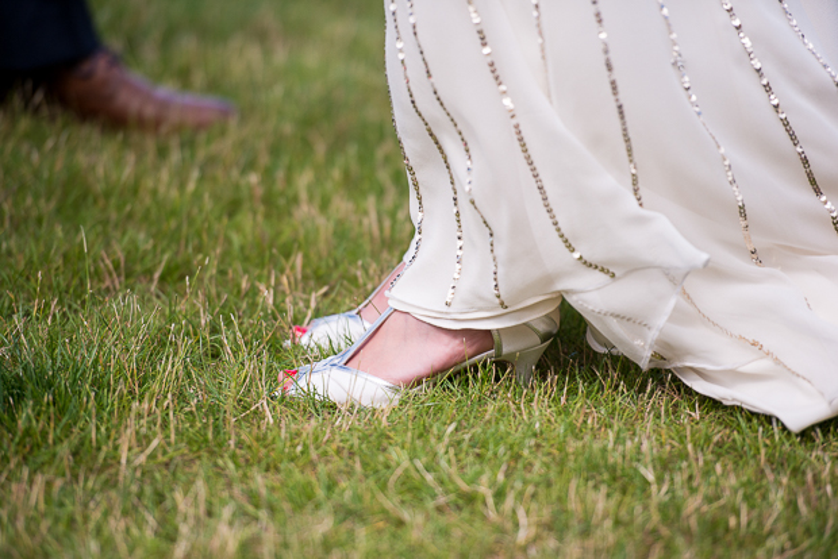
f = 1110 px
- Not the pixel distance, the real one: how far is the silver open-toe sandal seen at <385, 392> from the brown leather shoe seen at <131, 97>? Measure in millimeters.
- Roughly 859 mm in a straight line.
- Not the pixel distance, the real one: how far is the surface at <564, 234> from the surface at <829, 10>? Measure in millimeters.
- Roughly 301 mm in a straight line.
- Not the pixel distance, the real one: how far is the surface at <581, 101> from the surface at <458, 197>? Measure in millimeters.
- Roughly 123 mm in a straight line.
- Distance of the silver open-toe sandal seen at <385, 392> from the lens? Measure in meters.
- Looks like 0.933 m.
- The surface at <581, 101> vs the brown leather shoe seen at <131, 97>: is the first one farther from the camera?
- nope
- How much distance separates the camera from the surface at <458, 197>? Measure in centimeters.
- Estimated at 88.8 cm.
